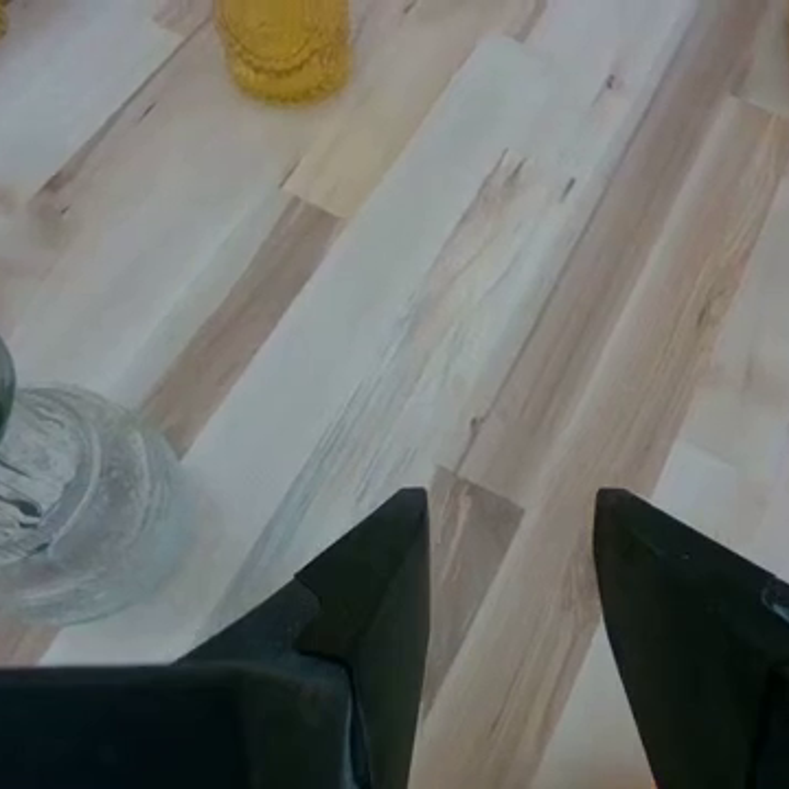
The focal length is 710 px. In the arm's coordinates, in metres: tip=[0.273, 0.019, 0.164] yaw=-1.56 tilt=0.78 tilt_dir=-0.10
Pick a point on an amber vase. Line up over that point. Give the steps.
Amber vase: at (261, 58)
Going straight down, the gripper lands at: (425, 642)
Gap right in the image ≈ -0.083 m
Gap up in the image ≈ 0.258 m
Image right, in the arm's axes = (cos(yaw), sin(yaw)) = (cos(-1.56), sin(-1.56)) = (0.011, -1.000)
Image up, in the arm's axes = (-sin(yaw), cos(yaw)) = (1.000, 0.011)
Move = gap right * image right + gap up * image up = -0.083 * (0.011, -1.000) + 0.258 * (1.000, 0.011) = (0.257, 0.086) m
Goal = tip + move = (0.273, 0.019) + (0.257, 0.086) = (0.530, 0.105) m
Distance to move = sqrt(0.257^2 + 0.086^2) = 0.271 m
Lined up before the move (within 0.02 m)? 0.271 >= 0.02, so no
